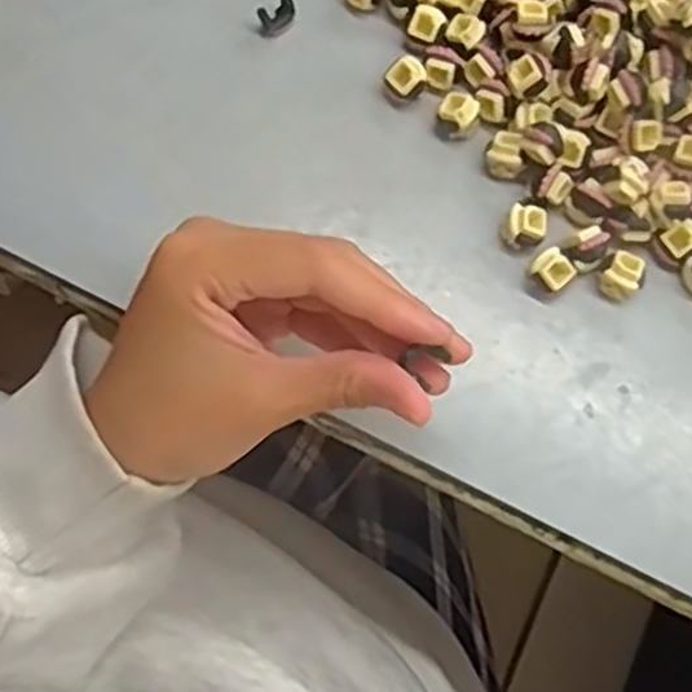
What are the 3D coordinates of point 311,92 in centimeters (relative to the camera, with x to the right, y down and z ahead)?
(-1.4, -10.2, 35.3)

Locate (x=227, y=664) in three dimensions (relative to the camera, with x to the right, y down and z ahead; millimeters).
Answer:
(-45, 122, 352)

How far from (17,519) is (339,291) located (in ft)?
0.430

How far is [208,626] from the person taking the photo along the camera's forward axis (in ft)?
1.182

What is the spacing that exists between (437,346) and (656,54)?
0.159 metres

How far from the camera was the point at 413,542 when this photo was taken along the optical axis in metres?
0.490

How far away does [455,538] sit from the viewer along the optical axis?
1.766 feet

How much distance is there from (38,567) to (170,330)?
100mm

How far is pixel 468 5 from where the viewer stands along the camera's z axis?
1.148ft

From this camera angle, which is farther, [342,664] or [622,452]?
[342,664]

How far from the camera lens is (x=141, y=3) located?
362mm

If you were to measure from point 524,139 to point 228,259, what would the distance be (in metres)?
0.134

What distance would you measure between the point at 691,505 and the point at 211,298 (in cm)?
18.3

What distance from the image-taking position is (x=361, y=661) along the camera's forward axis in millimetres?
381

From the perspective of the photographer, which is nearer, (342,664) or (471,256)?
(471,256)

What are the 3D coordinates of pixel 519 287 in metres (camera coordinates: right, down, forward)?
(0.065, -0.022, 0.331)

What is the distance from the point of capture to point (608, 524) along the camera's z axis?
31.0 cm

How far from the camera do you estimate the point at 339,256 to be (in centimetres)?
25.6

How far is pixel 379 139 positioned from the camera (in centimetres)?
34.6
